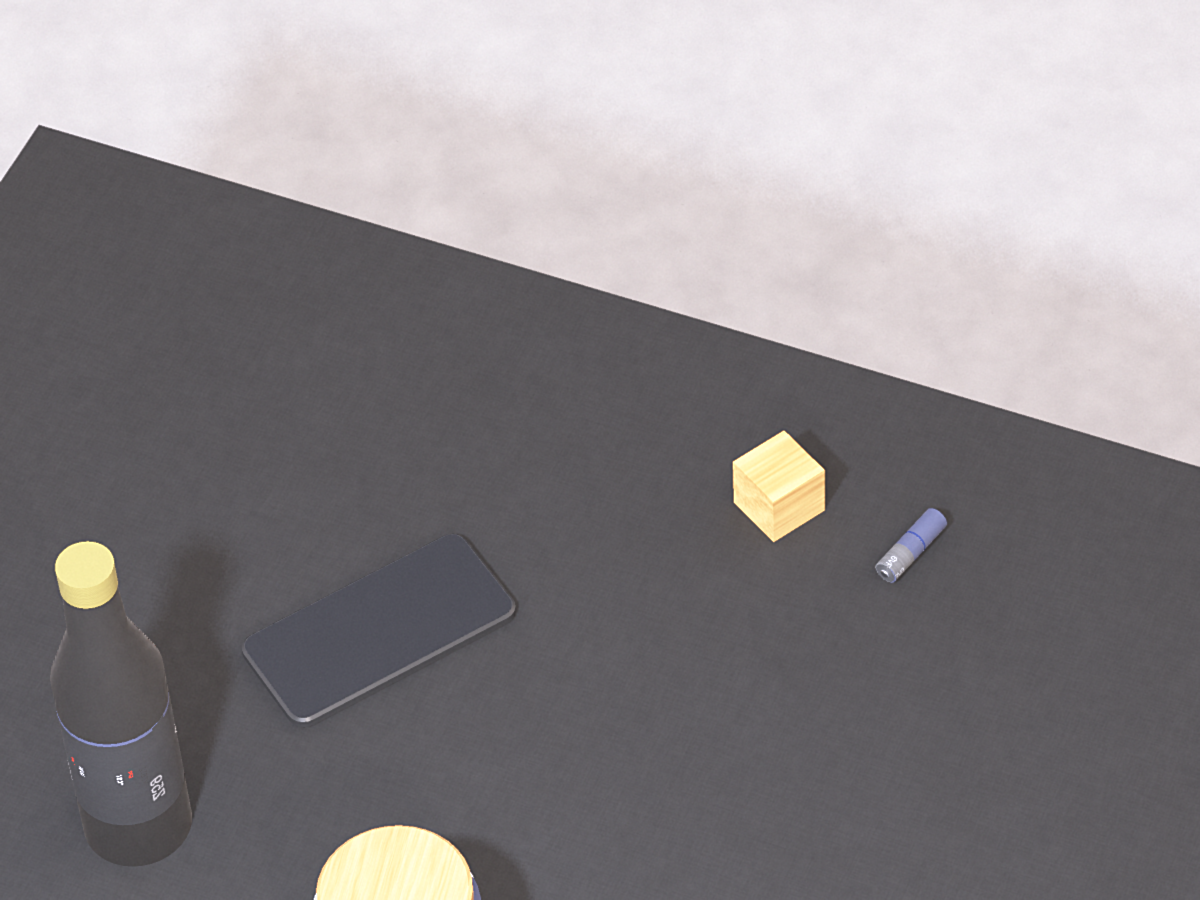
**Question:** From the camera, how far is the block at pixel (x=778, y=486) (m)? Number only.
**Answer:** 2.60

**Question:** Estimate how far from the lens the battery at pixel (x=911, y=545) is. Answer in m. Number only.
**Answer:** 2.60

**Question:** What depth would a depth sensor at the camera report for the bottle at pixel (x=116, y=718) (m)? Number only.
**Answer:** 2.39

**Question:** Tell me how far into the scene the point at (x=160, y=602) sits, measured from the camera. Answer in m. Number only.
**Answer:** 2.61

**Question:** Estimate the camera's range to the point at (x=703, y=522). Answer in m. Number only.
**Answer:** 2.63

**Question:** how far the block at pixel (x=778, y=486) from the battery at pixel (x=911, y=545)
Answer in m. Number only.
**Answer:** 0.08

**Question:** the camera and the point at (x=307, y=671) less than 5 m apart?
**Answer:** yes

